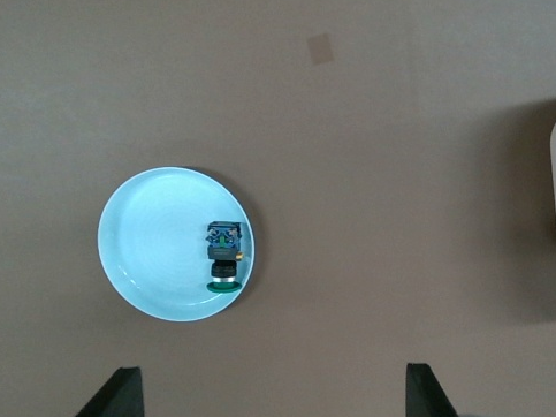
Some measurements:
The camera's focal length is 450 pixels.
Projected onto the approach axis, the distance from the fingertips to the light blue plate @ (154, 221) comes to 0.36 meters.
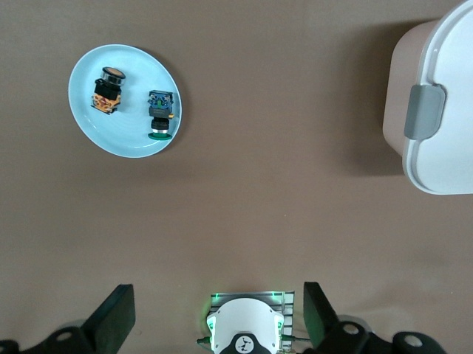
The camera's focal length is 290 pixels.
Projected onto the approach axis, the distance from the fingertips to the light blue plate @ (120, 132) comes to 0.35 meters.
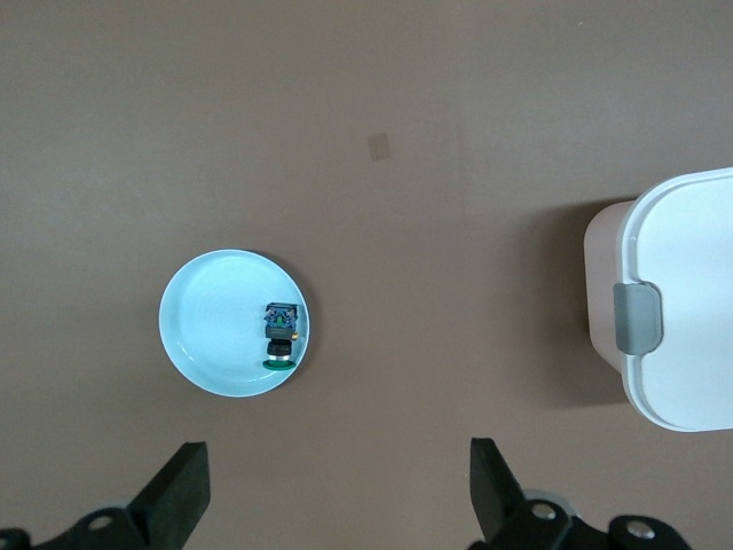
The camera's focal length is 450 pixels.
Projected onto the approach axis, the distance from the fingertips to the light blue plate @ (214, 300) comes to 0.39 meters.
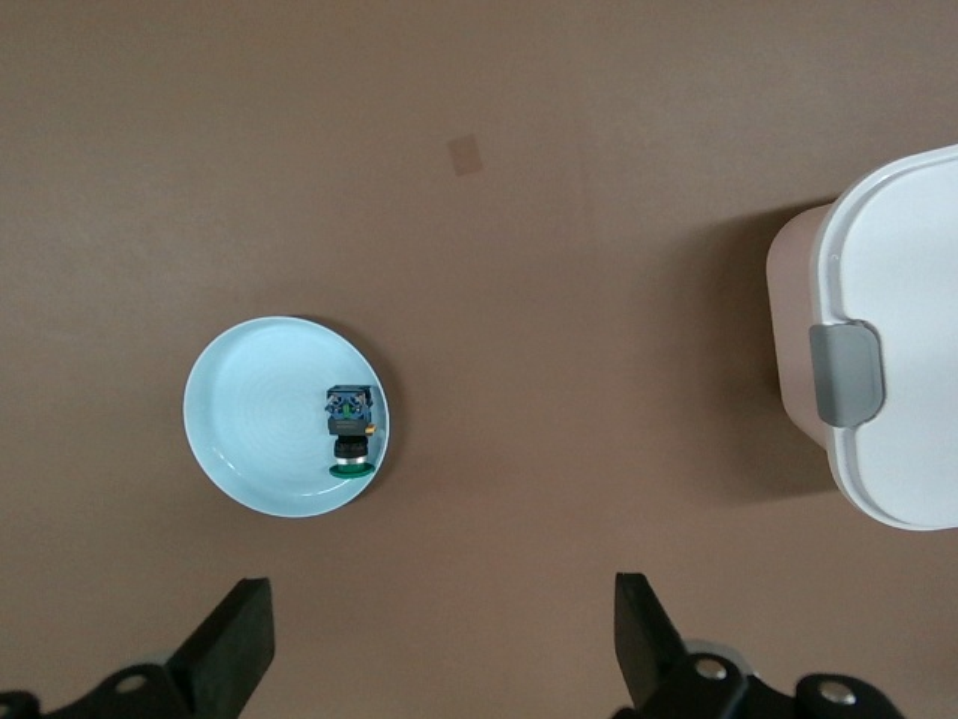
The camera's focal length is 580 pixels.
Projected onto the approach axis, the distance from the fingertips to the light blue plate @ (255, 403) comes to 0.36 meters.
